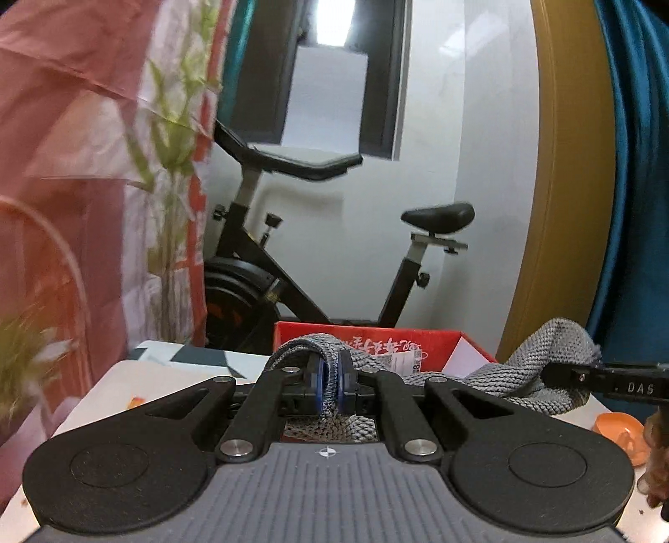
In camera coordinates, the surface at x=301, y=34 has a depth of 1.15 metres.
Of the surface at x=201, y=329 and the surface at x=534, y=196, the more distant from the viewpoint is the surface at x=201, y=329.
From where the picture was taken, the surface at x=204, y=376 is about 0.49 metres away.
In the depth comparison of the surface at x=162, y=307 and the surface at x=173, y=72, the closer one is the surface at x=173, y=72.
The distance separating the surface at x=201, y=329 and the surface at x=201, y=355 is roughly 0.33 metres.
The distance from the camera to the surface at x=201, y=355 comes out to 0.55 metres.
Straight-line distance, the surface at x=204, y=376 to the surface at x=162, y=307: 0.24 metres.
